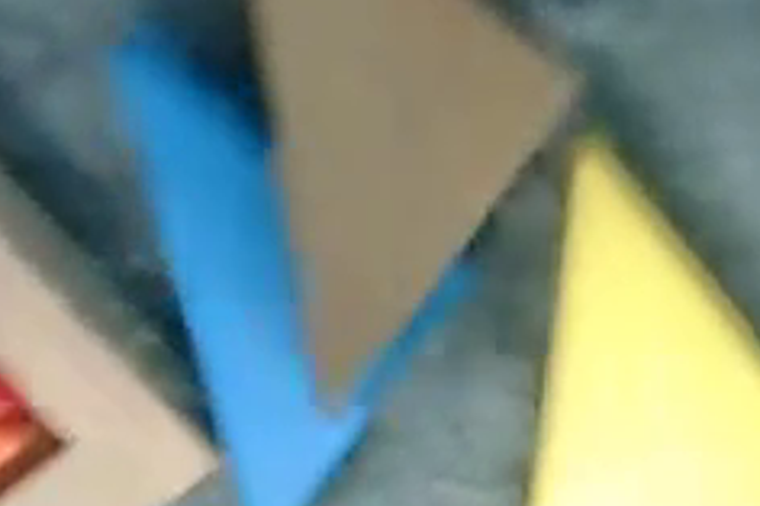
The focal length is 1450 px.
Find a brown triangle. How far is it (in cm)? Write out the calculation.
Pixel: (413, 101)
Edge pixels: (269, 96), (542, 52)
Size in pixels = sqrt((542 - 269)**2 + (96 - 52)**2) = 277 px
True size ~ 2.2 cm
Distance from the camera = focal length * true size / size in pixels = 1450 * 2.2 / 277 = 11.5 cm
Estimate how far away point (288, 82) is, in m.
0.113
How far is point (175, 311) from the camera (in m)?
0.135
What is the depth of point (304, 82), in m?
0.113
